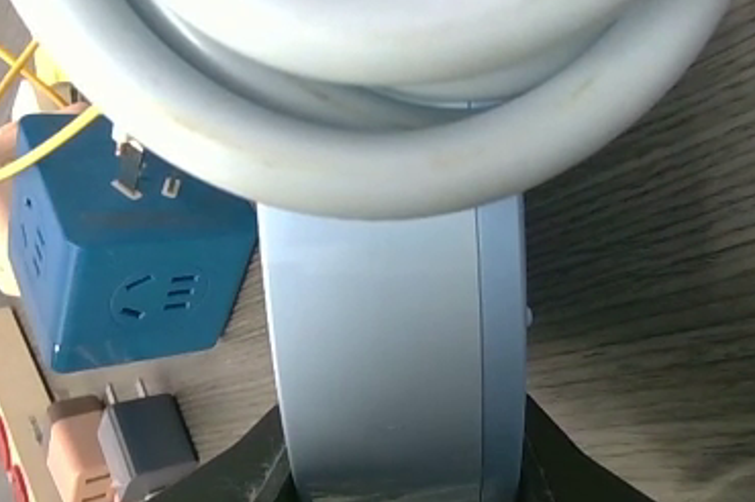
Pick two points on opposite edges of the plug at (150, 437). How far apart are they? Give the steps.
Actual size ≈ 3.3 cm
Edge pixels: (103, 451), (186, 428)
Size in pixels = √((186 − 103)² + (451 − 428)²) = 86 px
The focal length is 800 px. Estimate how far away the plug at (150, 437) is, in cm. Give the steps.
Distance = focal length × actual size / size in pixels = 800 × 3.3 / 86 = 30.7 cm
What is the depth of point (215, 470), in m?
0.100
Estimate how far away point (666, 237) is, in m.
0.138
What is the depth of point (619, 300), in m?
0.148
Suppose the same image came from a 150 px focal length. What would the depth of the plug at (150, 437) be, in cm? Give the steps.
Distance = focal length × actual size / size in pixels = 150 × 3.3 / 86 = 5.8 cm
